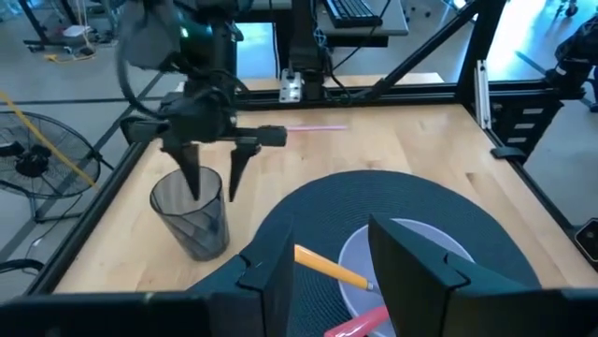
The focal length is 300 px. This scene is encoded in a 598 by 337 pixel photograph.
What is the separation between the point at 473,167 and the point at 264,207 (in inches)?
15.15

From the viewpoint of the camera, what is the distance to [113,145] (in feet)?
7.063

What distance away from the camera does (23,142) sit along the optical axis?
55.63 inches

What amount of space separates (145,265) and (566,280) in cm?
56.2

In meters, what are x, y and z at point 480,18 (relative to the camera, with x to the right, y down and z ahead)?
(0.359, -0.307, 0.600)

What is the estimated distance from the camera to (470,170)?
0.544m

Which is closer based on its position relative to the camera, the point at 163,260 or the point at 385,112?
the point at 163,260

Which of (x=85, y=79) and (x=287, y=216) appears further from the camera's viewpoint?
(x=85, y=79)

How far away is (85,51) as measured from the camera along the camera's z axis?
3.582 meters

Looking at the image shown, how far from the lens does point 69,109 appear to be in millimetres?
2587

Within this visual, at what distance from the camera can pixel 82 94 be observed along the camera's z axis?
9.114 ft

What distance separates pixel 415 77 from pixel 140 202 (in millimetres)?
741

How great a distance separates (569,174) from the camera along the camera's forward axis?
5.802 feet

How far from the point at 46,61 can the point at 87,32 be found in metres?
0.562

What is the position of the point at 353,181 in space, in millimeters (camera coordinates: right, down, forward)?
(92, 17, 534)

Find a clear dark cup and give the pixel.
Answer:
(192, 225)

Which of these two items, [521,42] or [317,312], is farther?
[521,42]

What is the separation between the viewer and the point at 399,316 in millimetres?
82
